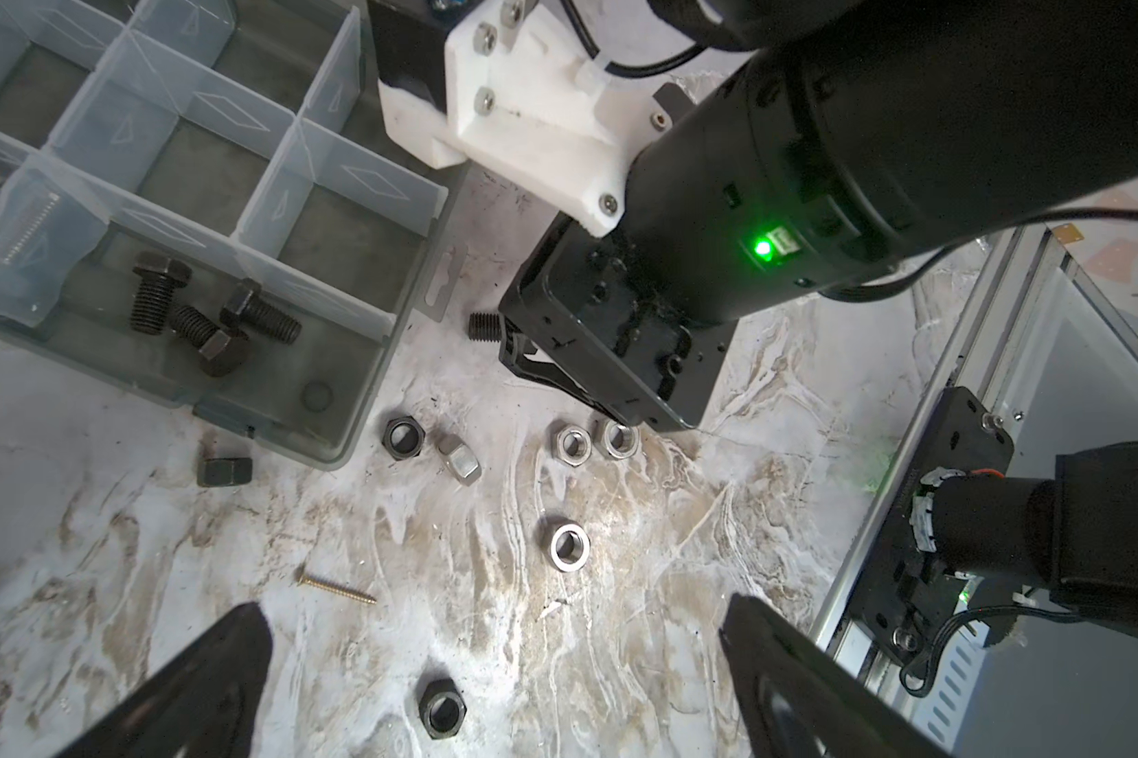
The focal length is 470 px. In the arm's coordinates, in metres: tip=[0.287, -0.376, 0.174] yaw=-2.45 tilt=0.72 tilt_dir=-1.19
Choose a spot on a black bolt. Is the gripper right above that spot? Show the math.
Black bolt: at (162, 272)
Where the gripper would land: (416, 535)
Offset right in the image ≈ -0.123 m
Offset up in the image ≈ 0.116 m
Image right, in the arm's axes = (cos(yaw), sin(yaw)) = (cos(-2.45), sin(-2.45)) = (-0.770, -0.638)
Image up, in the arm's axes = (-sin(yaw), cos(yaw)) = (0.638, -0.770)
Move = offset right · image right + offset up · image up = -0.123 · (-0.770, -0.638) + 0.116 · (0.638, -0.770) = (0.169, -0.011) m
New position = tip + move = (0.287, -0.376) + (0.169, -0.011) = (0.456, -0.387) m
Distance to move = √(0.169² + (-0.011)²) = 0.169 m
Lined up (within 0.02 m)? 0.169 ≥ 0.02, so no
